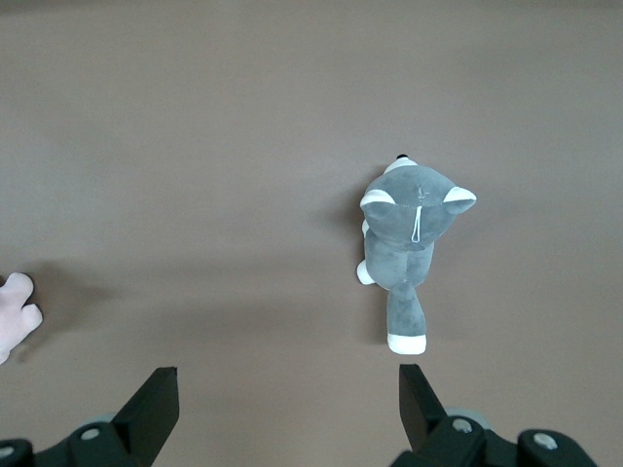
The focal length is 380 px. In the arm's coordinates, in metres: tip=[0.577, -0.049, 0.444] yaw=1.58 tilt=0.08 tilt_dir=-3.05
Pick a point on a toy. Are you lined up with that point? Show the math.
Toy: pixel (412, 203)
Going straight down, the gripper lands at: (306, 260)
Offset right in the picture ≈ 0.130 m
Offset up in the picture ≈ 0.085 m
Picture right, in the arm's axes = (cos(yaw), sin(yaw)) = (cos(1.58), sin(1.58)) = (-0.009, 1.000)
Picture up, in the arm's axes = (-sin(yaw), cos(yaw)) = (-1.000, -0.009)
Move = offset right · picture right + offset up · picture up = 0.130 · (-0.009, 1.000) + 0.085 · (-1.000, -0.009) = (-0.086, 0.129) m
Target = tip + move = (0.577, -0.049) + (-0.086, 0.129) = (0.491, 0.080) m
Length of the move = √((-0.086)² + 0.129²) = 0.155 m
Lined up (within 0.02 m)? 0.155 ≥ 0.02, so no
